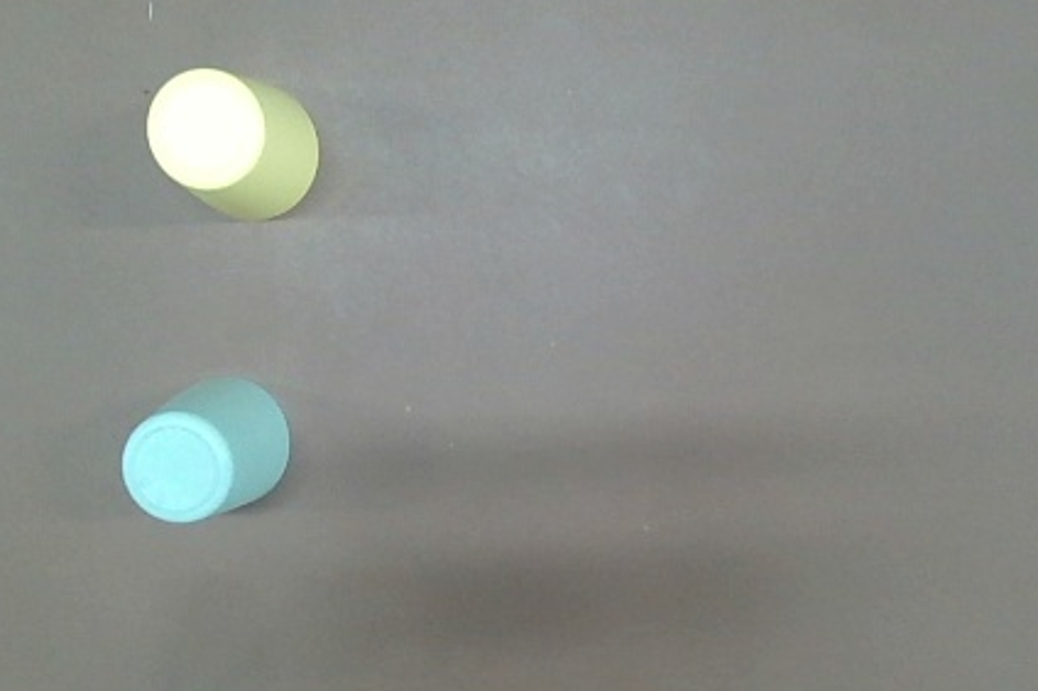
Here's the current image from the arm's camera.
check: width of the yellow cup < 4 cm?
No
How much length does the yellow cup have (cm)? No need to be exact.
9
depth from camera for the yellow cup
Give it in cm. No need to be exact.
45
